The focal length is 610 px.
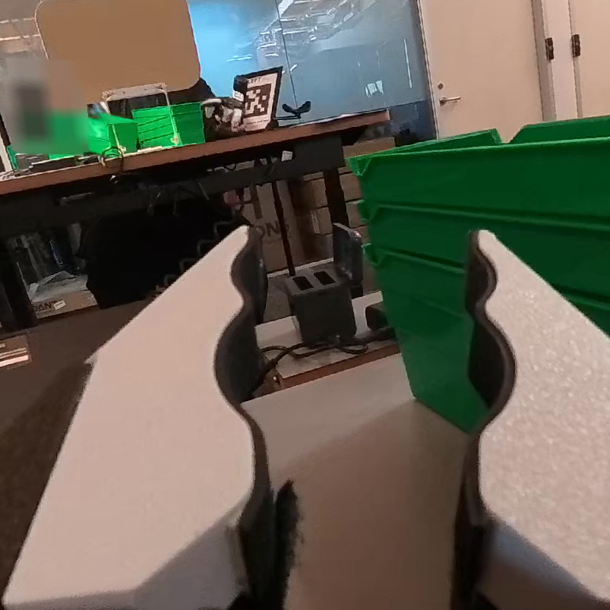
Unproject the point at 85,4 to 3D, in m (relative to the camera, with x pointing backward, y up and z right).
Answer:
(-1.453, 0.692, -0.492)

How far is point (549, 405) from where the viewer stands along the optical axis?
0.083 metres

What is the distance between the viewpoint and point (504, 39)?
13.884ft

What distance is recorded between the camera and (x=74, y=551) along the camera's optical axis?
70 mm

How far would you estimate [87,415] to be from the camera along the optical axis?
87mm

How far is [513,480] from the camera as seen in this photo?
0.073 m

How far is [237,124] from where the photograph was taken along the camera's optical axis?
6.806ft

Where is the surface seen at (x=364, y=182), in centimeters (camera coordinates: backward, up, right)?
(-34.1, 6.9, 3.6)

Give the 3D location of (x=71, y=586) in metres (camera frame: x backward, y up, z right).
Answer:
(-0.067, -0.029, -0.023)

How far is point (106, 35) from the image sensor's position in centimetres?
149.2

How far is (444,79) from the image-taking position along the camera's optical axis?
4170 millimetres

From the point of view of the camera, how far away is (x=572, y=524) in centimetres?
6.7
